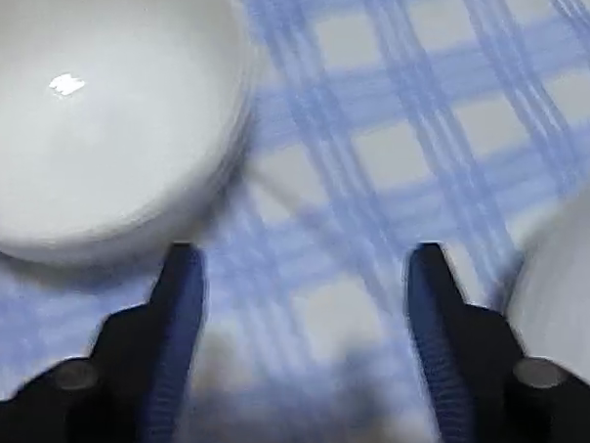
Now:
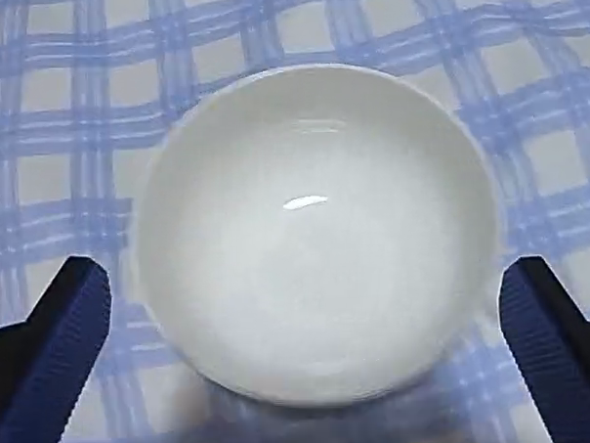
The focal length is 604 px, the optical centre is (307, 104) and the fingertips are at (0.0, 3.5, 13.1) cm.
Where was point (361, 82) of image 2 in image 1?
out of view
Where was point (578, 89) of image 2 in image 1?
out of view
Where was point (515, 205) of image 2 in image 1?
[296, 82]
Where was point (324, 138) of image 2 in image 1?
[99, 10]
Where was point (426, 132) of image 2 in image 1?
out of view
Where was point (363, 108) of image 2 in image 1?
out of view
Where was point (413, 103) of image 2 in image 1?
out of view
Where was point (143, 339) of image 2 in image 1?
out of view
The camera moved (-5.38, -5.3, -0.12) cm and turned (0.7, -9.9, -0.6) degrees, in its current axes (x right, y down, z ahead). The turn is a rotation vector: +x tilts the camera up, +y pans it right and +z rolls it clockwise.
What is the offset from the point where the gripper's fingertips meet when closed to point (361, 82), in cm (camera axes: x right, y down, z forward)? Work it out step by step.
Match in image 1: out of view, so can't triangulate
Depth ~ 24.9 cm
Right of the camera = (x - centre x) * depth / focal length = (361 - 307) * 24.9 / 604 = 2.2 cm
Down from the camera = (y - centre y) * depth / focal length = (82 - 104) * 24.9 / 604 = -0.9 cm
From the fingertips = (right, down, depth) - fingertips = (2.2, -0.9, 24.9) - (0.0, 3.5, 13.1) = (2.2, -4.4, 11.8) cm
Would the fingertips close on that exact spot? no
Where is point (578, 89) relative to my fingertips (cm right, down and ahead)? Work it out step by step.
Match in image 1: out of view, so can't triangulate
Depth ~ 28.8 cm
Right of the camera ~ 13.9 cm
Down from the camera ~ -0.8 cm
From the fingertips = (right, down, depth) - fingertips = (13.9, -0.8, 28.8) - (0.0, 3.5, 13.1) = (13.9, -4.3, 15.7) cm
Would the fingertips close on that exact spot? no
